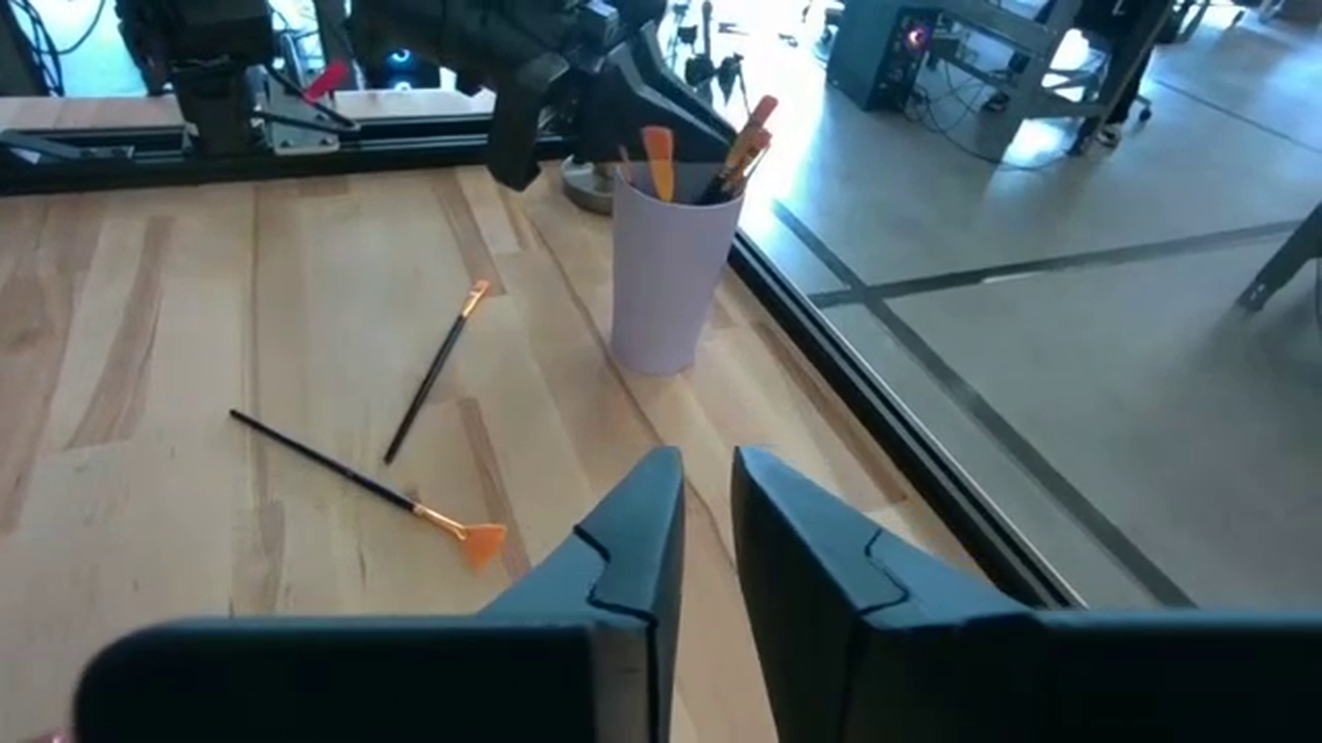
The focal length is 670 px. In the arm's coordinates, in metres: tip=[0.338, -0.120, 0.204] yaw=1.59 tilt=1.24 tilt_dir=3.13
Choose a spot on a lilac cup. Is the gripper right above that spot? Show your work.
Lilac cup: at (672, 279)
Where the gripper would land: below the picture
Gap right in the picture ≈ 0.009 m
Gap up in the picture ≈ 0.263 m
Picture right, in the arm's axes = (cos(yaw), sin(yaw)) = (cos(1.59), sin(1.59)) = (-0.019, 1.000)
Picture up, in the arm's axes = (-sin(yaw), cos(yaw)) = (-1.000, -0.019)
Move = gap right × picture right + gap up × picture up = 0.009 × (-0.019, 1.000) + 0.263 × (-1.000, -0.019) = (-0.263, 0.004) m
Goal = tip + move = (0.338, -0.120) + (-0.263, 0.004) = (0.075, -0.116) m
Distance to move = √((-0.263)² + 0.004²) = 0.263 m
Lined up (within 0.02 m)? 0.263 ≥ 0.02, so no
